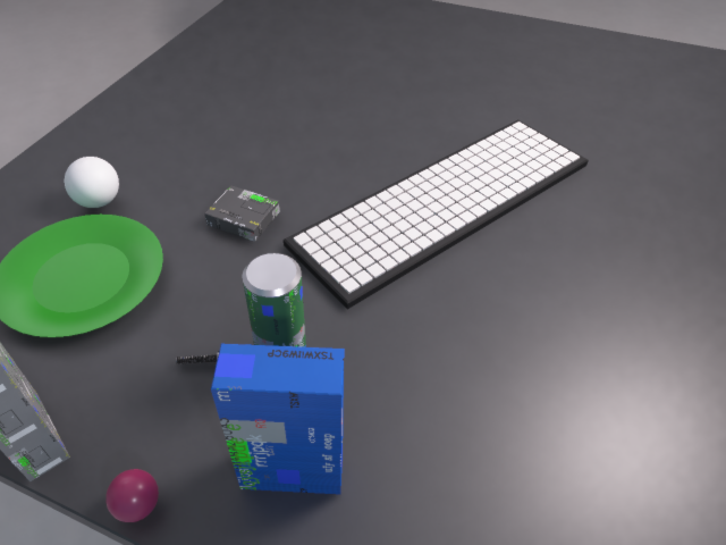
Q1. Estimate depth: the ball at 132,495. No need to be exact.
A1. The depth of the ball at 132,495 is 48 centimeters.

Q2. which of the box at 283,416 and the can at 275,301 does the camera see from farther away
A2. Between the box at 283,416 and the can at 275,301, the object deeper in the scene is the can.

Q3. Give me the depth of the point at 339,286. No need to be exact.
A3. From where the picture was taken, the point at 339,286 is about 67 centimeters away.

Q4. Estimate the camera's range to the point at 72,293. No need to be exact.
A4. From the lens, the point at 72,293 is about 67 centimeters away.

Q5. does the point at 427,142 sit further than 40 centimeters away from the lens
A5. yep

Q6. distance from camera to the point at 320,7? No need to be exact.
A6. The camera sees the point at 320,7 at a depth of 121 centimeters.

